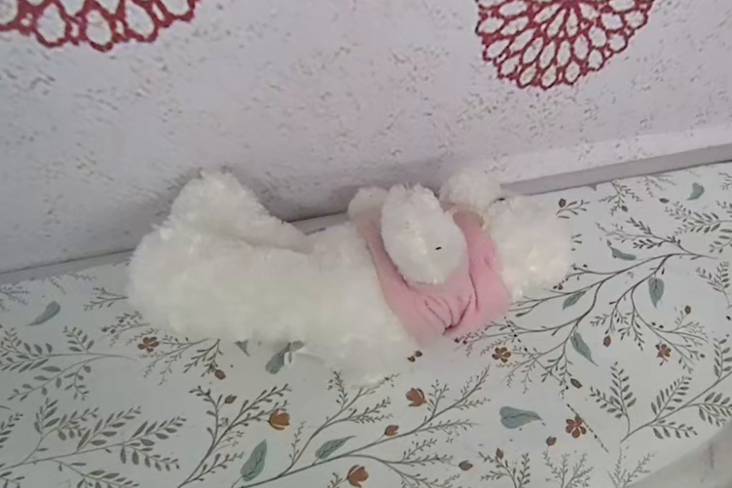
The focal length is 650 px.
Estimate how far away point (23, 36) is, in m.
0.435
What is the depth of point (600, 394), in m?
0.512
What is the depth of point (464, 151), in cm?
63.0
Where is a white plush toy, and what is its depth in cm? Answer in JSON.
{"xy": [370, 287], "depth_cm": 43.8}
